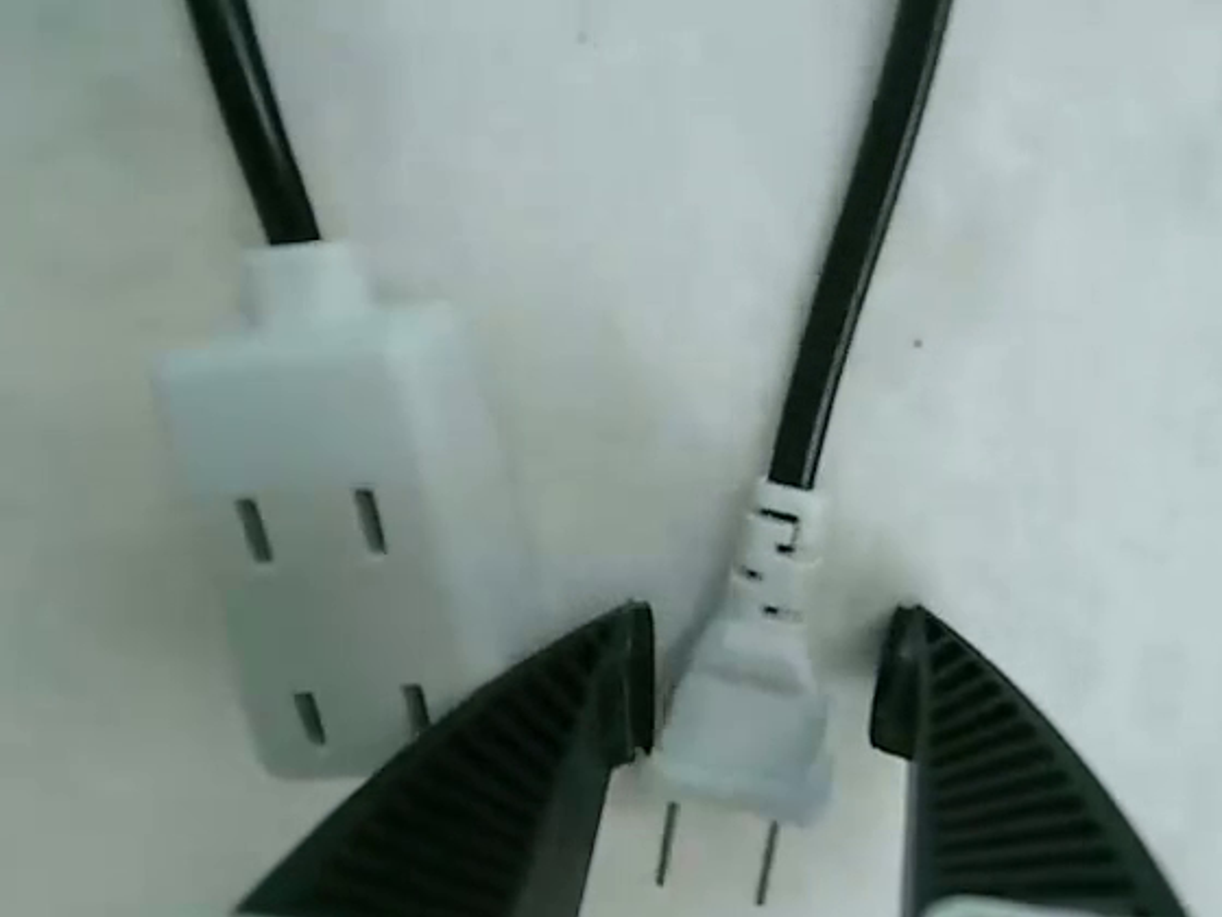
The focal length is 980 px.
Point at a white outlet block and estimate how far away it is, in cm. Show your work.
Location: (330, 564)
Edges: (205, 542), (503, 457)
Size in the image = sqrt((503 - 205)^2 + (542 - 457)^2) = 310 px
Physical size ≈ 3.7 cm
Distance = focal length * physical size / size in the image = 980 * 3.7 / 310 = 11.7 cm
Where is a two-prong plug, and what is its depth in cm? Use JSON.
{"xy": [753, 728], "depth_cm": 13.4}
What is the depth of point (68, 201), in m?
0.120
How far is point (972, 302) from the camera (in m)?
0.120
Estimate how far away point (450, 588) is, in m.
0.122
